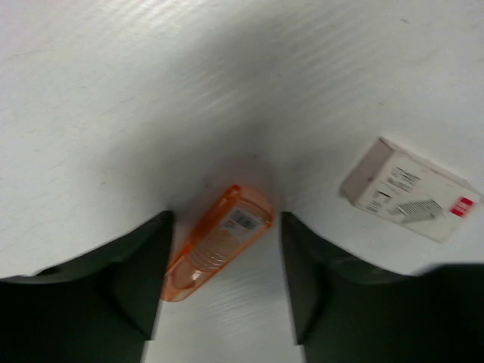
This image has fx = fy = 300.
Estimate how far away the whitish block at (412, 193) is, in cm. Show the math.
Physical span ≈ 5.5 cm
Edges: (357, 165), (463, 220)
Apparent span = √((463 − 357)² + (220 − 165)²) = 119 px
Depth = focal length × physical span ÷ apparent span = 300 × 5.5 ÷ 119 = 13.9 cm
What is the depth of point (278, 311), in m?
0.19
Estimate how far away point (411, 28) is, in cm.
11.0
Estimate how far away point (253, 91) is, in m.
0.12
